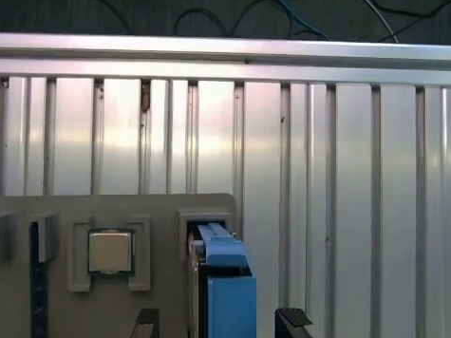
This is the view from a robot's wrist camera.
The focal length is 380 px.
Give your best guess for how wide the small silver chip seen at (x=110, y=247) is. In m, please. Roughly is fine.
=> 0.03 metres
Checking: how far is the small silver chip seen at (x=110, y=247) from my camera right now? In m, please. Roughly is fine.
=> 0.29 metres
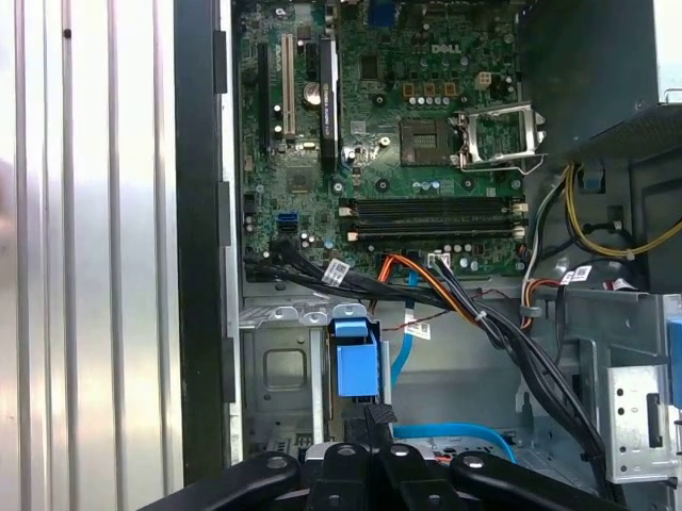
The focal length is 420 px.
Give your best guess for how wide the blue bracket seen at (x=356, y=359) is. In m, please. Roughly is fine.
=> 0.02 metres
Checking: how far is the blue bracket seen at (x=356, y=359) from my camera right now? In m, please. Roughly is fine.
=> 0.22 metres
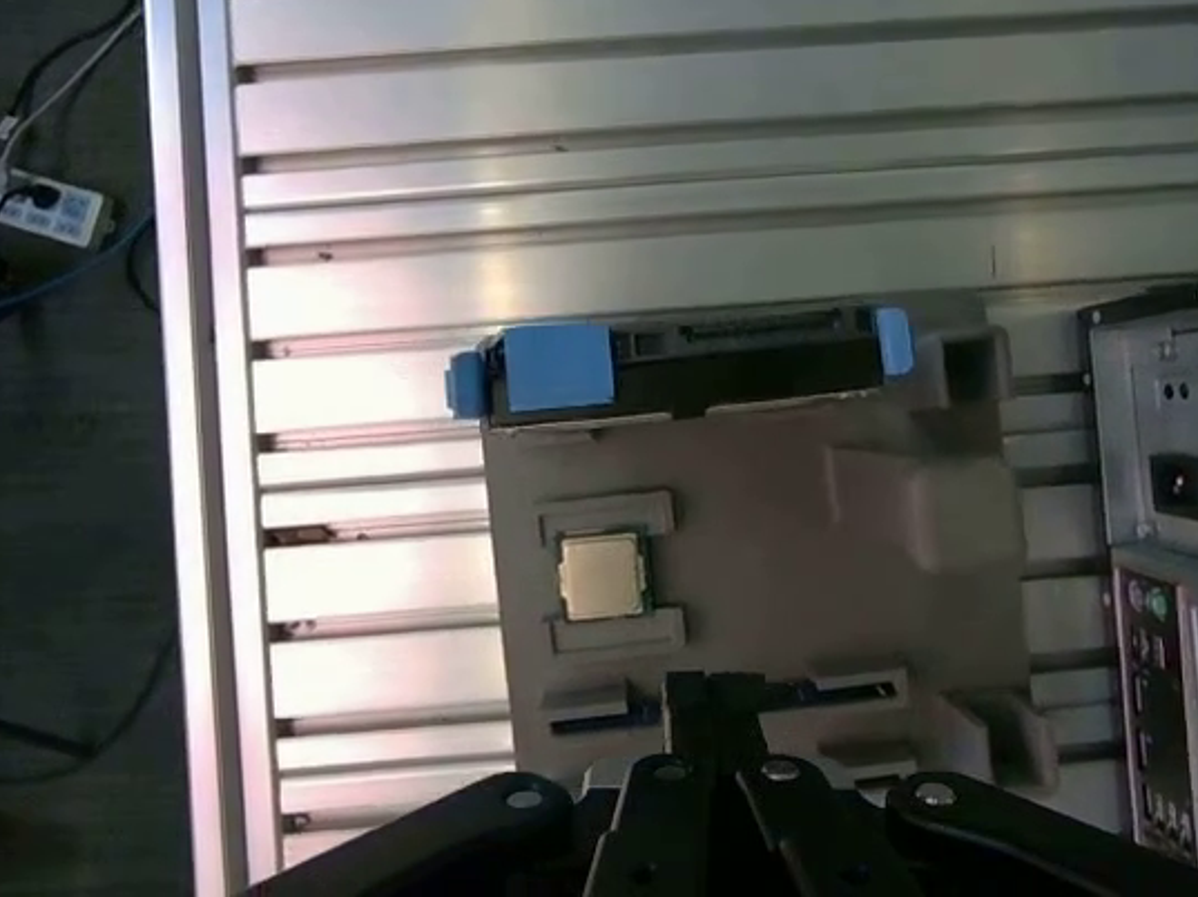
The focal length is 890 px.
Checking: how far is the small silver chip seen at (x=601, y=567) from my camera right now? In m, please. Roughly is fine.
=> 0.35 metres
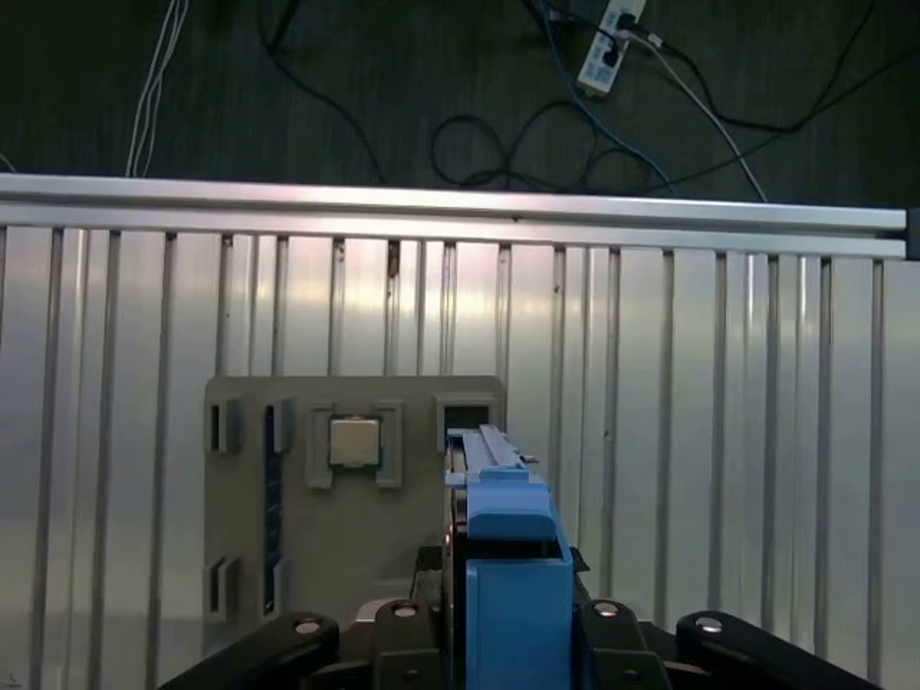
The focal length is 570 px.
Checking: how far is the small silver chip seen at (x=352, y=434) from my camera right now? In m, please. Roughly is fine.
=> 0.38 metres
